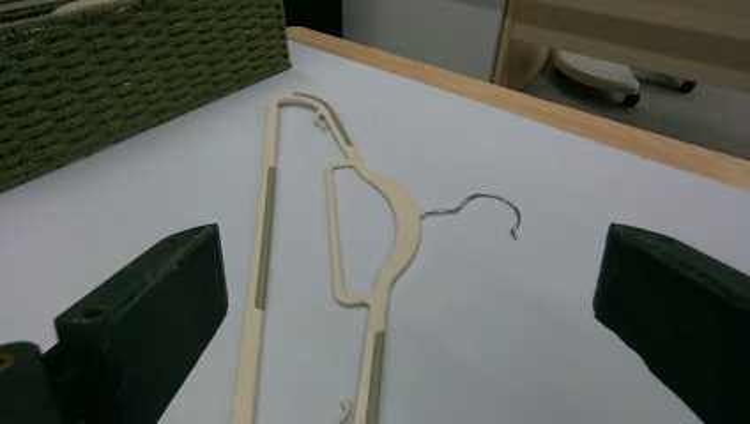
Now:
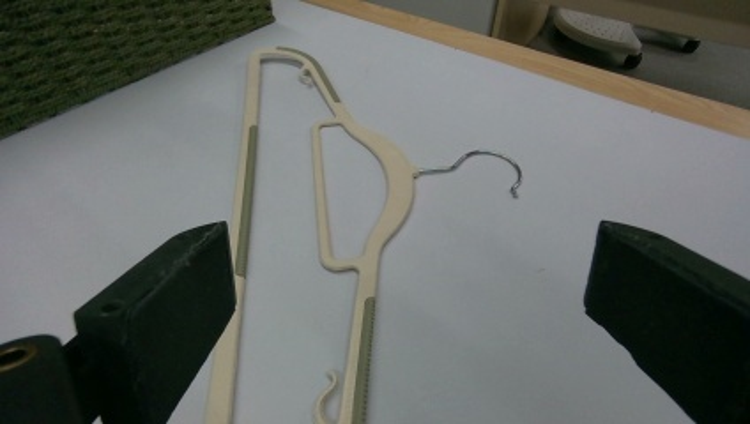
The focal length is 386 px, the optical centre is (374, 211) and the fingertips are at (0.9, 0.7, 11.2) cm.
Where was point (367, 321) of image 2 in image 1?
[377, 354]
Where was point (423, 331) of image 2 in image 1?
[430, 363]
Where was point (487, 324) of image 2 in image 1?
[491, 356]
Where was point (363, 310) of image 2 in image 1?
[373, 343]
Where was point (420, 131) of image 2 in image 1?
[426, 174]
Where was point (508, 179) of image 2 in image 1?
[508, 221]
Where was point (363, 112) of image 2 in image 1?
[373, 155]
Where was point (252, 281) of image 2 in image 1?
[270, 315]
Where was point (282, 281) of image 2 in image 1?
[298, 316]
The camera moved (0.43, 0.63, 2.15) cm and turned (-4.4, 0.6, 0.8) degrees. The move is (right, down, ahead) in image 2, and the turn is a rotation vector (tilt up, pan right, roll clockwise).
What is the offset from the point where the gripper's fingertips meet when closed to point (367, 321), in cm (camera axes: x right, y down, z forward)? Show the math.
Match in image 1: (377, 354)
Lens distortion: small
With the camera's turn undone = (377, 354) rotated by (4.4, -0.6, -0.8) degrees = (375, 321)
Parallax in x = 375 − 367 = 8 px, too small to triangulate
Depth by eye ≈ 20.4 cm
Right of the camera = (x − centre x) × depth ÷ focal length = (367 − 374) × 20.4 ÷ 386 = -0.4 cm
Down from the camera = (y − centre y) × depth ÷ focal length = (321 − 211) × 20.4 ÷ 386 = 5.8 cm
From the fingertips = (right, down, depth) − fingertips = (-0.4, 5.8, 20.4) − (0.9, 0.7, 11.2) = (-1.3, 5.1, 9.2) cm
Between the fingers? no
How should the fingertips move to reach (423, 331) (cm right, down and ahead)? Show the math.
Match in image 1: (430, 363)
Lens distortion: small
With the camera's turn undone = (430, 363) rotated by (4.4, -0.6, -0.8) degrees = (426, 329)
Parallax in x = 426 − 423 = 3 px, too small to triangulate
Depth by eye ≈ 20.4 cm
Right of the camera = (x − centre x) × depth ÷ focal length = (423 − 374) × 20.4 ÷ 386 = 2.6 cm
Down from the camera = (y − centre y) × depth ÷ focal length = (331 − 211) × 20.4 ÷ 386 = 6.3 cm
From the fingertips = (right, down, depth) − fingertips = (2.6, 6.3, 20.4) − (0.9, 0.7, 11.2) = (1.7, 5.6, 9.2) cm
Between the fingers? no
